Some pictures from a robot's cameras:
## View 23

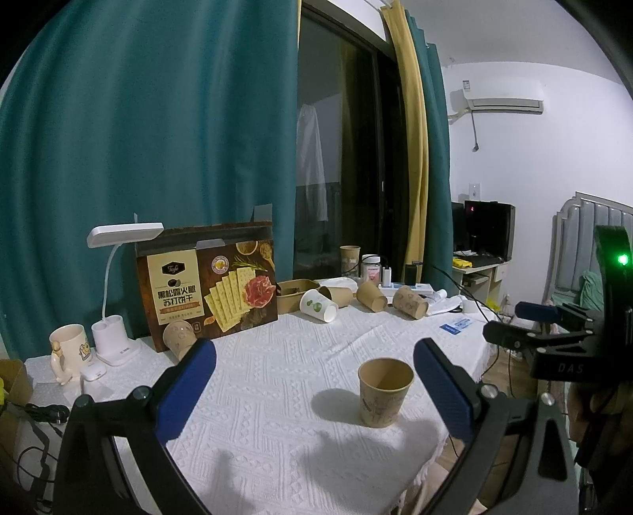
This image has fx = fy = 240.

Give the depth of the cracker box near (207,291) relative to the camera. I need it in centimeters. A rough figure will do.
roughly 51 centimeters

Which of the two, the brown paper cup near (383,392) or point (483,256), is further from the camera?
point (483,256)

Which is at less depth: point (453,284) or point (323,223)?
point (453,284)

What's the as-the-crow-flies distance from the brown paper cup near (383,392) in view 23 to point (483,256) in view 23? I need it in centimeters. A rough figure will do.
roughly 173 centimeters

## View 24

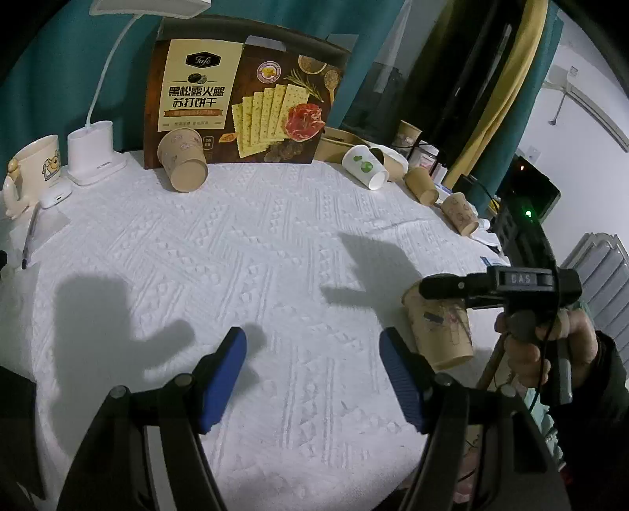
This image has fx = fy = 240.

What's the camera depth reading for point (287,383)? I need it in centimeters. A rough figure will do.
roughly 17 centimeters

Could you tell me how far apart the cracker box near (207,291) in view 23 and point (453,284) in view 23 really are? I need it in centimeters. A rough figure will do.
roughly 125 centimeters

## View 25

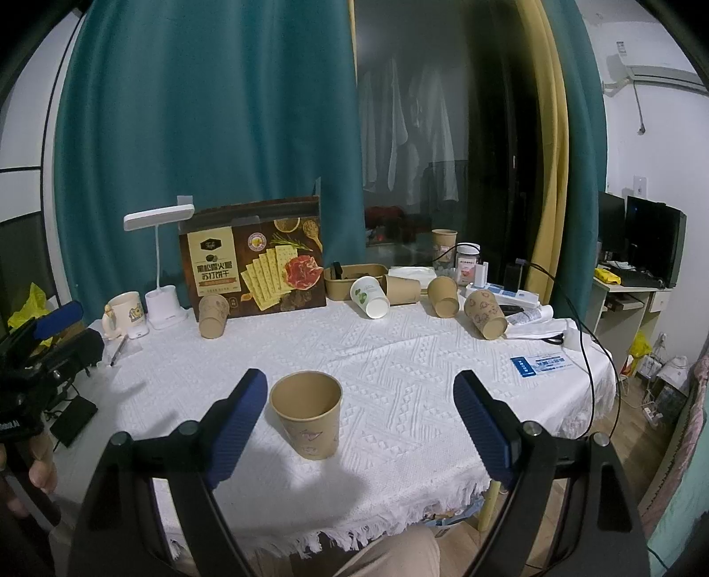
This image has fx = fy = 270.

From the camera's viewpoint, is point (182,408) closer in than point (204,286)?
yes

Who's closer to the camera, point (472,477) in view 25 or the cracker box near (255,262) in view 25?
point (472,477) in view 25

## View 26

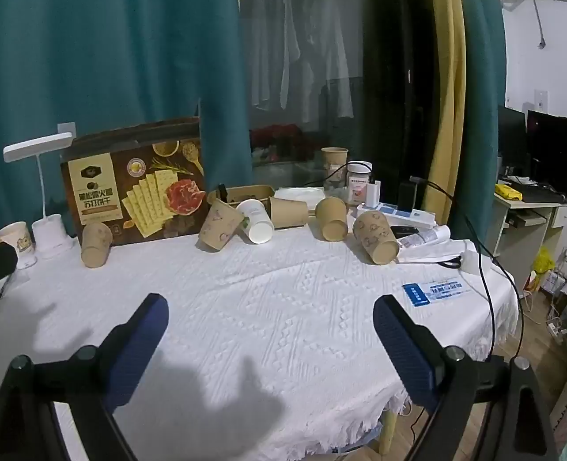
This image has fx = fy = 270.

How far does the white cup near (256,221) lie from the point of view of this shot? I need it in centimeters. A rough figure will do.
roughly 54 centimeters

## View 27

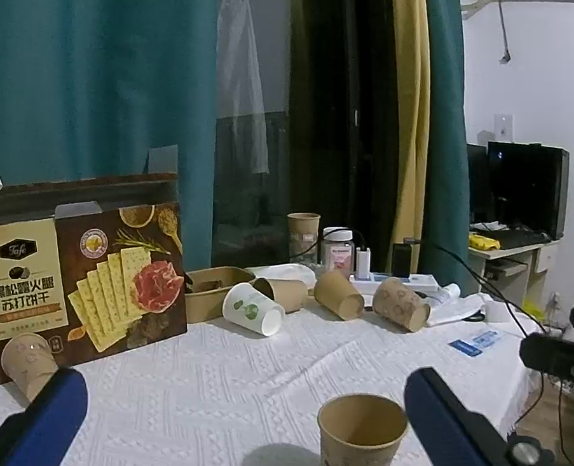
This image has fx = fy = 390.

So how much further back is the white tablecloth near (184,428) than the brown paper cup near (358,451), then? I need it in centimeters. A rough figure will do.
roughly 13 centimeters

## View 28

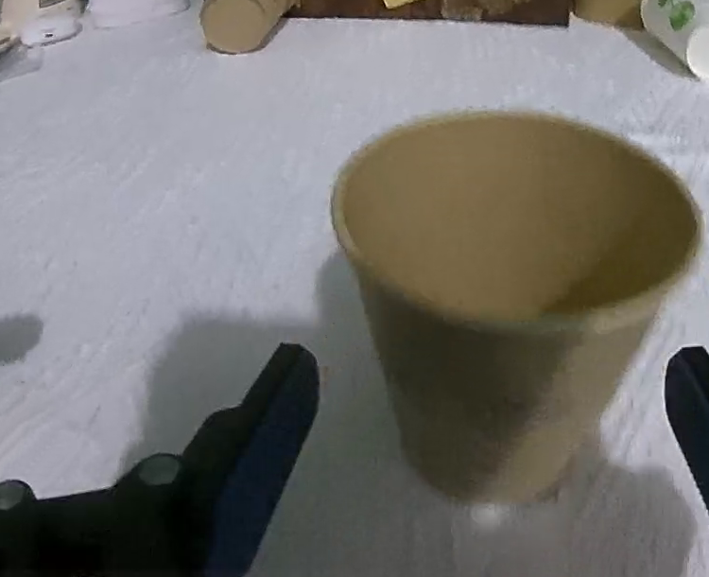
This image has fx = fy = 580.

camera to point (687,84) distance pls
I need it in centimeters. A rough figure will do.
roughly 34 centimeters

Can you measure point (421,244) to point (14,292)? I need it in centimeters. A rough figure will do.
roughly 19 centimeters

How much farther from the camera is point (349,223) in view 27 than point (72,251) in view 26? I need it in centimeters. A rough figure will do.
89 centimeters

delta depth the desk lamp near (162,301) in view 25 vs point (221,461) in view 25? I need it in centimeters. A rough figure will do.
roughly 50 centimeters

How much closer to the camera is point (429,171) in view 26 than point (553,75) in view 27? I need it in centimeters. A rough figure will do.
79 centimeters

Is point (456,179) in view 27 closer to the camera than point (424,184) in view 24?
no

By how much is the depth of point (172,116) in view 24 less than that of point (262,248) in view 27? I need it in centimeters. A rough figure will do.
136 centimeters

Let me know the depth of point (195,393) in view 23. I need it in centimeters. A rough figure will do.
roughly 8 centimeters

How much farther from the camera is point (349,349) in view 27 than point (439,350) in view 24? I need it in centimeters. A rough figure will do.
38 centimeters

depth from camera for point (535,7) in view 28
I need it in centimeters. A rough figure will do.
roughly 43 centimeters

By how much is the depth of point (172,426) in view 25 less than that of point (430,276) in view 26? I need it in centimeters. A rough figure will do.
14 centimeters

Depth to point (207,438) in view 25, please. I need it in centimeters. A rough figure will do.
roughly 6 centimeters

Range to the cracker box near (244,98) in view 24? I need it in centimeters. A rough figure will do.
roughly 30 centimeters

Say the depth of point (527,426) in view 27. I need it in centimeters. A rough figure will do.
roughly 133 centimeters

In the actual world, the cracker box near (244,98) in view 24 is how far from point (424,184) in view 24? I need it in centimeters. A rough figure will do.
roughly 43 centimeters

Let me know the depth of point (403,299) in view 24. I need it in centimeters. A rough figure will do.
roughly 25 centimeters

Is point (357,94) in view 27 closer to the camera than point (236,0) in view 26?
no

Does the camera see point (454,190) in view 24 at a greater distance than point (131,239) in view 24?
yes

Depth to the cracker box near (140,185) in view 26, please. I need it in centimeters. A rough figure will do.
roughly 52 centimeters

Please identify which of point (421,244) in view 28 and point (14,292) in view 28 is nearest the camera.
point (421,244) in view 28

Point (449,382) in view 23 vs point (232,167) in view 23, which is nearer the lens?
point (449,382) in view 23

